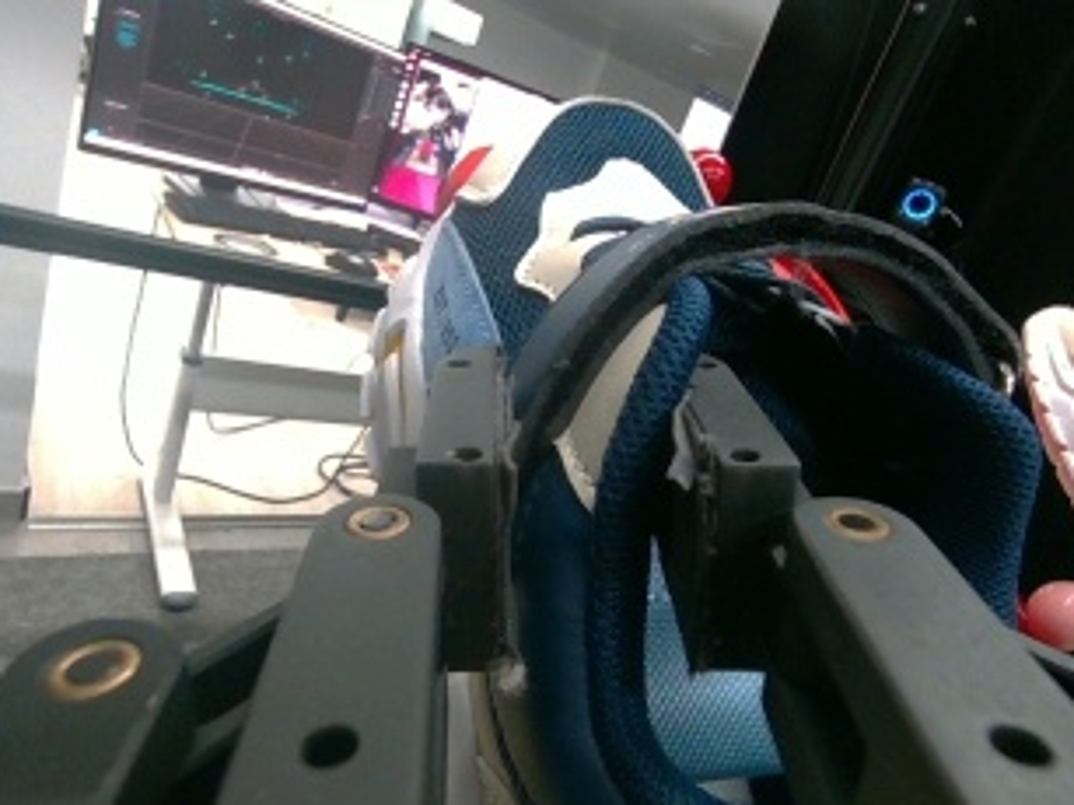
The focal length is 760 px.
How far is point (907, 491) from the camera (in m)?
0.13
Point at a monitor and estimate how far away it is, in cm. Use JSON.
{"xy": [236, 92], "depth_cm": 145.1}
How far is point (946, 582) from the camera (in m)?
0.07
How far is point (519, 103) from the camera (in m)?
1.80
